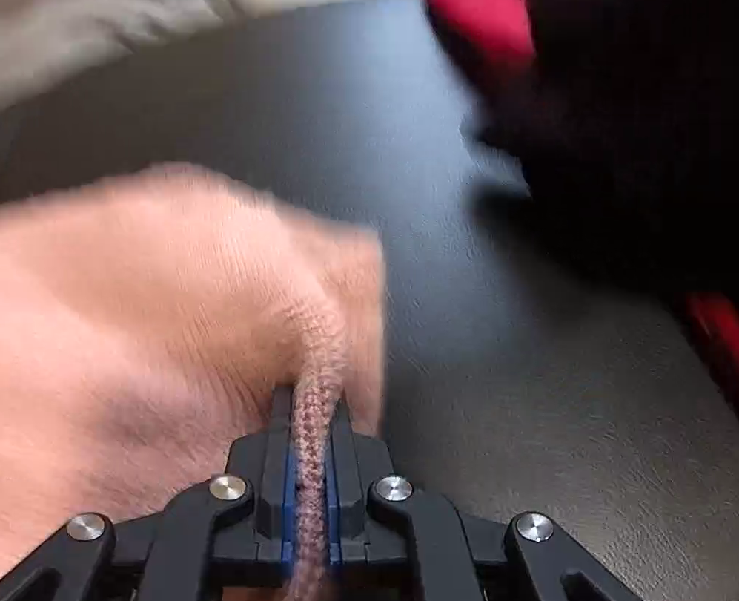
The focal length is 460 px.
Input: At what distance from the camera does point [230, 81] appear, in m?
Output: Roughly 0.252 metres
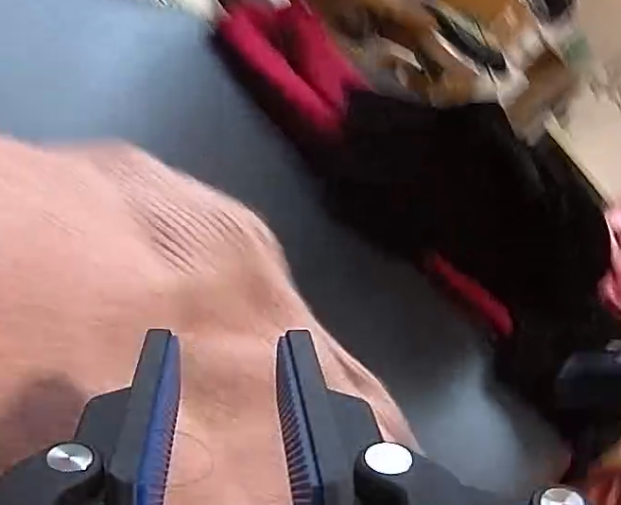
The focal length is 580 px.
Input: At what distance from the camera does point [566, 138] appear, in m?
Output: Roughly 2.736 metres
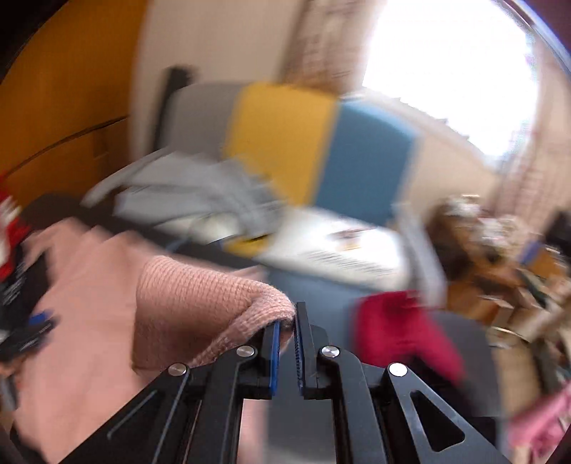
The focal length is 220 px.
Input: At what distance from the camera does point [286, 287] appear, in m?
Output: Roughly 0.409 metres
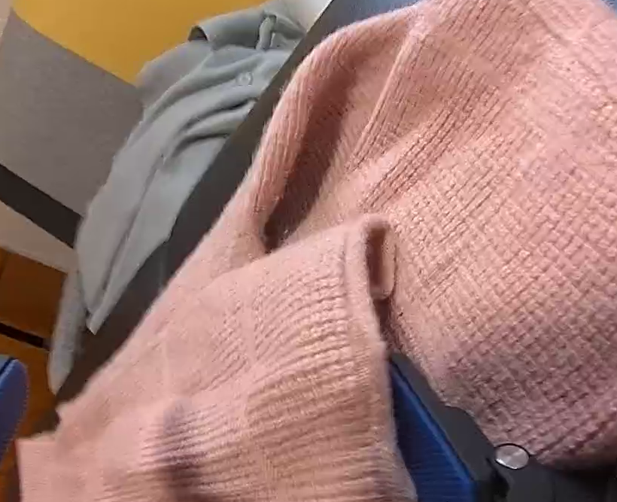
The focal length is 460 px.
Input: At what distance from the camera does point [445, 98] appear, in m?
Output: Roughly 0.143 metres
